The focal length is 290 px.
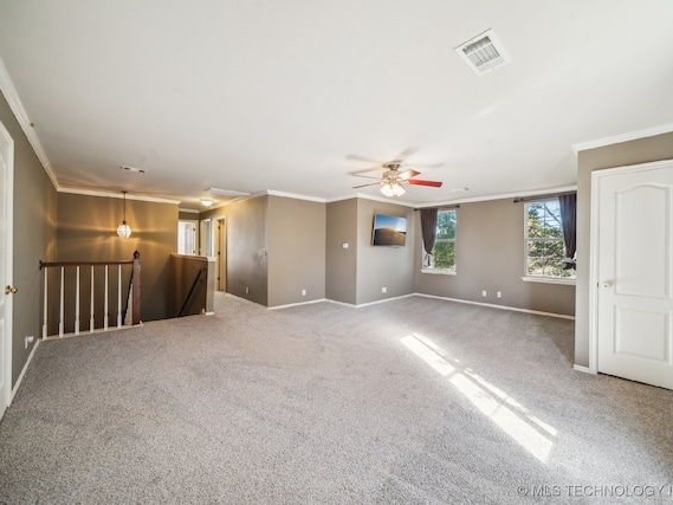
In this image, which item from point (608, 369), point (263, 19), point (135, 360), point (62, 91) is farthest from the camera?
point (135, 360)

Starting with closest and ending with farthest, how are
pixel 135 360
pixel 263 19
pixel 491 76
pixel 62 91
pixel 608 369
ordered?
pixel 263 19 < pixel 491 76 < pixel 62 91 < pixel 608 369 < pixel 135 360

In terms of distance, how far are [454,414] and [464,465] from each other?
543mm

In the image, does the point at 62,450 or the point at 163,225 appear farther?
the point at 163,225

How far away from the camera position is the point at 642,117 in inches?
92.6

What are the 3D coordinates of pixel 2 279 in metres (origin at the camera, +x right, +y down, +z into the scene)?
(-2.41, 0.20, 2.26)

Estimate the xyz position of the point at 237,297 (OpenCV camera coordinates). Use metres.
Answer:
(-2.34, 1.07, 7.10)

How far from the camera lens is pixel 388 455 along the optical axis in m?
1.78

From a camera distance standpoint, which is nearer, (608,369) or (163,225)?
(608,369)

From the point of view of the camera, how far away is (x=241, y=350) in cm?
361

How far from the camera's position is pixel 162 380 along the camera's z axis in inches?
111

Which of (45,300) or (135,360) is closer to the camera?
(135,360)

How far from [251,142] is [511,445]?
3.49 metres

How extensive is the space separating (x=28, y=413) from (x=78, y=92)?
7.89 ft

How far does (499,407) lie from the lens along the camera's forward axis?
2291 mm

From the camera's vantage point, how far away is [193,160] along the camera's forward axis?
393cm

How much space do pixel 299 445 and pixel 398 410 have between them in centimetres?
81

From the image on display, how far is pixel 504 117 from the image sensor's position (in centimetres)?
242

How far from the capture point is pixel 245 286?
6787 millimetres

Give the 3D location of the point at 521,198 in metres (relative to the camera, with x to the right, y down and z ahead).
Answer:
(3.69, -1.09, 5.61)

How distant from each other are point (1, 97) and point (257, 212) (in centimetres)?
418

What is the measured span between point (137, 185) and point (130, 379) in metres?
4.02

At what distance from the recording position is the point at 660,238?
2.49 m
